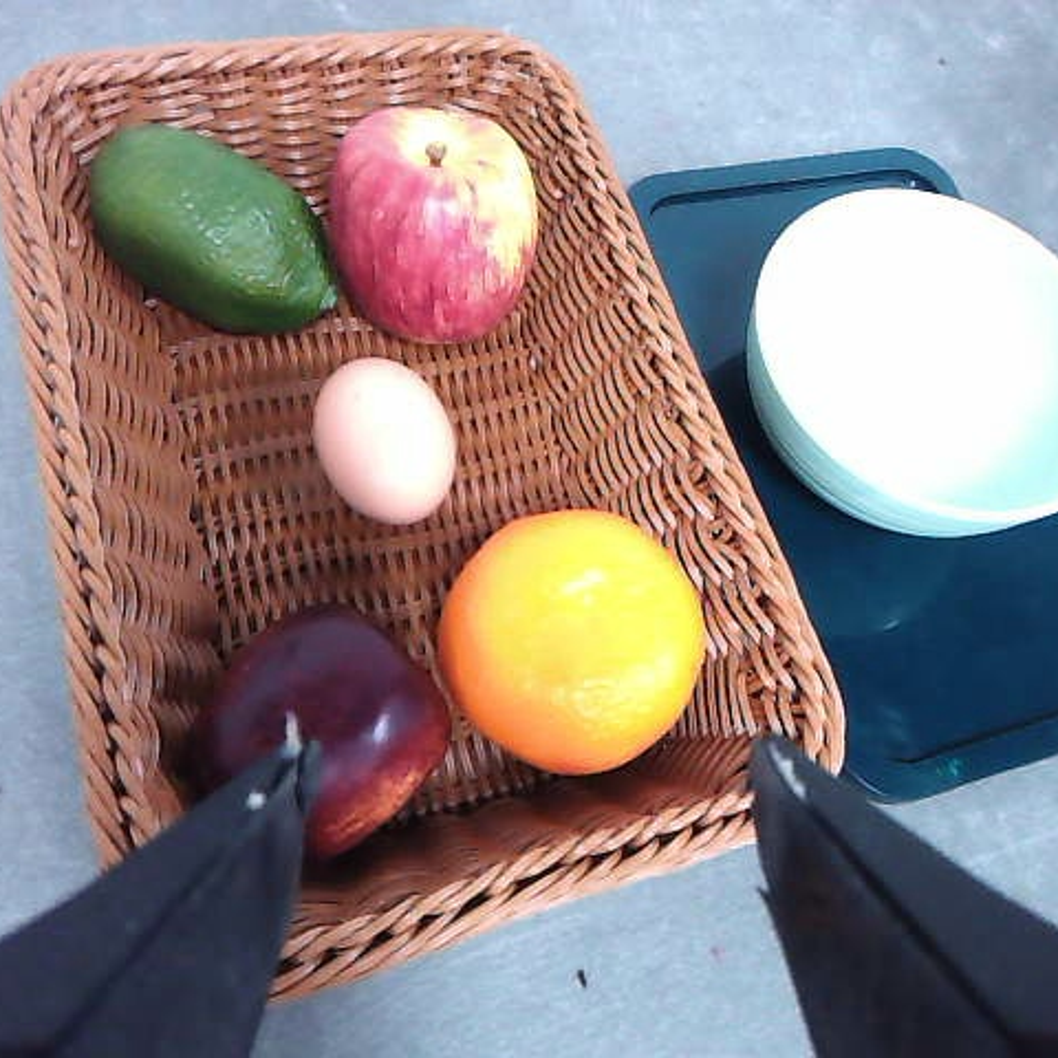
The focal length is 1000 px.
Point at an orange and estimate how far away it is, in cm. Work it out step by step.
Position in the image: (569, 618)
Edge pixels: (476, 553), (670, 726)
Apparent size = sqrt((670 - 476)**2 + (726 - 553)**2) = 260 px
Physical size ~ 7.4 cm
Distance = focal length * physical size / apparent size = 1000 * 7.4 / 260 = 28.5 cm
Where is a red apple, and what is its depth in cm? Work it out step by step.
Position in the image: (433, 219)
Edge pixels: (433, 109), (433, 340)
Apparent size = 340 - 109 = 231 px
Physical size ~ 7.6 cm
Distance = focal length * physical size / apparent size = 1000 * 7.6 / 231 = 32.9 cm
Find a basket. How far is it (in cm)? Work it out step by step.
Position in the image: (197, 523)
Edge pixels: (57, 570), (689, 352)
Apparent size = sqrt((689 - 57)**2 + (570 - 352)**2) = 669 px
Physical size ~ 20.0 cm
Distance = focal length * physical size / apparent size = 1000 * 20.0 / 669 = 29.9 cm
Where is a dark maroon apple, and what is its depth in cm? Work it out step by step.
Position in the image: (325, 666)
Edge pixels: (229, 666), (416, 786)
Apparent size = sqrt((416 - 229)**2 + (786 - 666)**2) = 222 px
Physical size ~ 5.8 cm
Distance = focal length * physical size / apparent size = 1000 * 5.8 / 222 = 26.1 cm
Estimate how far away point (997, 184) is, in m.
0.482
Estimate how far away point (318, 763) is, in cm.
24.8
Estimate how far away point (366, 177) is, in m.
0.315
